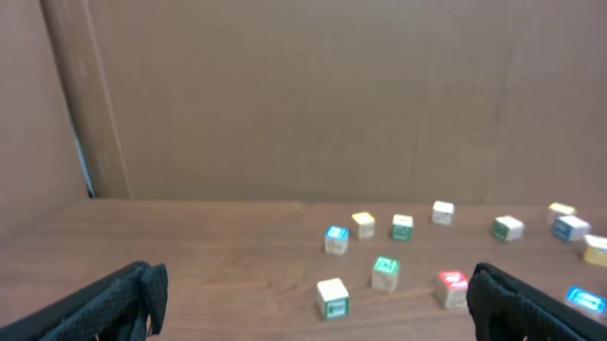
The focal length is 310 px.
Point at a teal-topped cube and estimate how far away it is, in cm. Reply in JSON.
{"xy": [385, 271], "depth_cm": 39.9}
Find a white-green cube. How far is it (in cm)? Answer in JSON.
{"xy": [331, 297], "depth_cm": 35.9}
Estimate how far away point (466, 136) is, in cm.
59.8
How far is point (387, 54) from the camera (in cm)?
56.1
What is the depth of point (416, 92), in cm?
57.8
